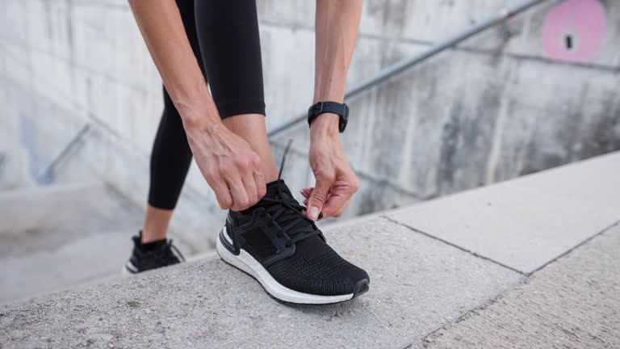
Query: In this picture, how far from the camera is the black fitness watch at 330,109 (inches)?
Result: 36.2 inches
